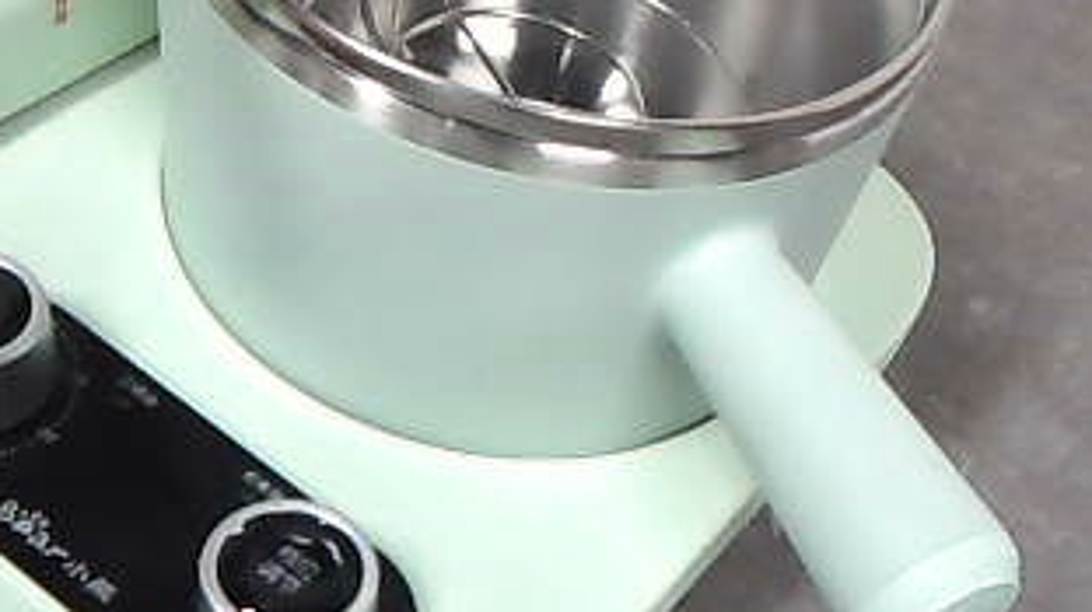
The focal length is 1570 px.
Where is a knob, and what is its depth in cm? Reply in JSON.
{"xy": [288, 575], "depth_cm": 28.7}
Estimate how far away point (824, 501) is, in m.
0.266
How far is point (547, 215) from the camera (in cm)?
27.7
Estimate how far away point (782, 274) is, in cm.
29.3
